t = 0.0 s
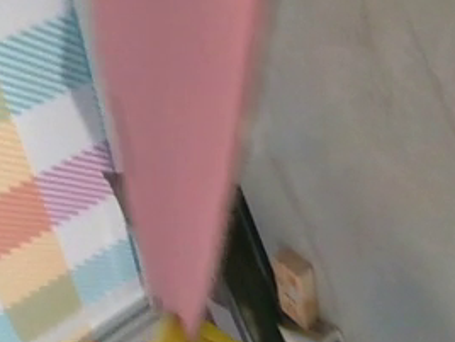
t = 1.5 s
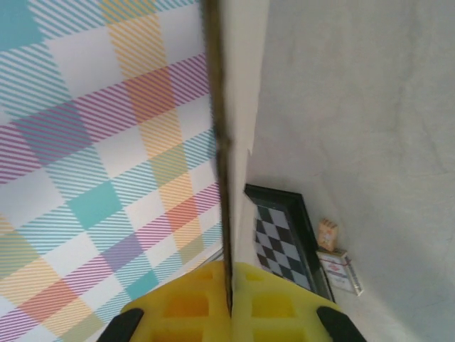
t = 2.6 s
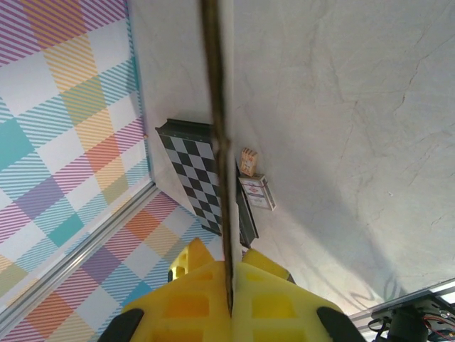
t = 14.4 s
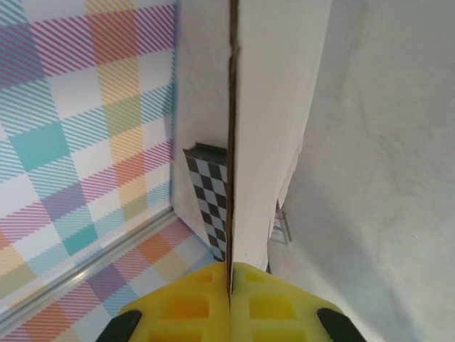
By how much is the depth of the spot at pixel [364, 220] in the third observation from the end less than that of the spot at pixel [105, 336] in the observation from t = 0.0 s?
0.559 m
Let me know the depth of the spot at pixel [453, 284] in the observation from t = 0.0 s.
About 0.352 m
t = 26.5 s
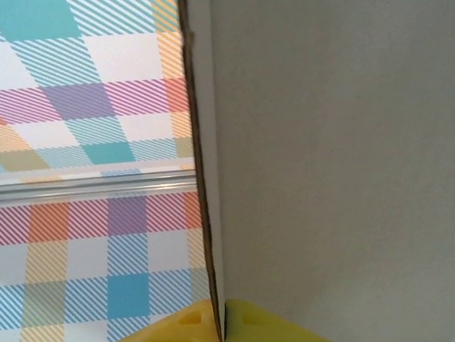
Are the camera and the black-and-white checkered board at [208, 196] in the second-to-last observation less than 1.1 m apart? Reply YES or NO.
YES
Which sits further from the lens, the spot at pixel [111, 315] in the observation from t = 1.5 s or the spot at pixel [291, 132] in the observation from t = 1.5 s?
The spot at pixel [111, 315] in the observation from t = 1.5 s
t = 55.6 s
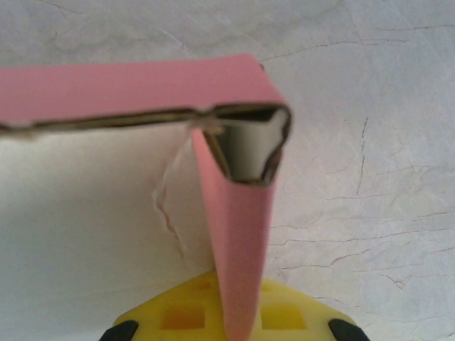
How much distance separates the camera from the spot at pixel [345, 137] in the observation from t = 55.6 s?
About 0.176 m
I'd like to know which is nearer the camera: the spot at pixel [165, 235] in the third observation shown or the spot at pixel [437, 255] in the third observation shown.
The spot at pixel [437, 255] in the third observation shown
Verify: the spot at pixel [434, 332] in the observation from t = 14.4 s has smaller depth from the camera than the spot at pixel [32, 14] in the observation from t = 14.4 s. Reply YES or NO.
NO
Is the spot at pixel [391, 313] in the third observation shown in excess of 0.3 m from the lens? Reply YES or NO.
YES
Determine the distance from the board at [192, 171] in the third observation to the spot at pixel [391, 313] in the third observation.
About 0.540 m
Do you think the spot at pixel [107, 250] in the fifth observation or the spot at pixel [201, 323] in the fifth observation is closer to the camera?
The spot at pixel [201, 323] in the fifth observation
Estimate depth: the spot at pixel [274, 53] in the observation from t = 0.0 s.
About 0.380 m
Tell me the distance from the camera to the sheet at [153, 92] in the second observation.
About 0.523 m
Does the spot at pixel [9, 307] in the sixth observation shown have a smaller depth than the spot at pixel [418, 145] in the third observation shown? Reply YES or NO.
YES
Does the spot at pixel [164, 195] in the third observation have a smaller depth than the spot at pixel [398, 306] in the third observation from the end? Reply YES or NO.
NO
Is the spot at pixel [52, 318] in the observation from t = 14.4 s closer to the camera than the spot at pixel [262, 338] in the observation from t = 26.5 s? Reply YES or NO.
NO
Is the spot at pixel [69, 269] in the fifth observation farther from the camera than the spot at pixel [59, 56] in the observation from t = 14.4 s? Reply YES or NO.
YES
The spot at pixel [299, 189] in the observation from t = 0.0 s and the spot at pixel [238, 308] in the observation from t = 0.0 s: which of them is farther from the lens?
The spot at pixel [238, 308] in the observation from t = 0.0 s
